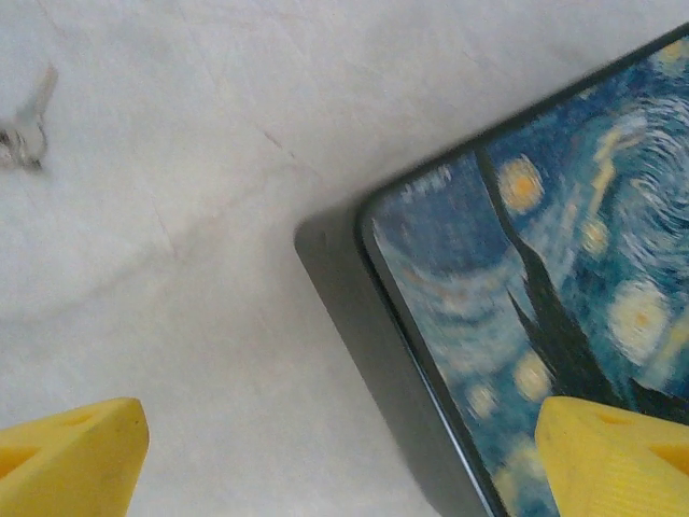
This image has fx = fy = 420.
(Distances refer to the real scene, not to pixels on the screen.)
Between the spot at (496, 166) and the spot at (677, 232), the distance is 9 cm.
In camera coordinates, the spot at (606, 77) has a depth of 15 cm.
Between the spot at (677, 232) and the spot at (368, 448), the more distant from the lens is the spot at (368, 448).
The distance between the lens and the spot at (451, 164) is 13 cm.
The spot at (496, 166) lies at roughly 13 cm from the camera.
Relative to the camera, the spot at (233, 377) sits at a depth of 19 cm.
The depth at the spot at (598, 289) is 15 cm.
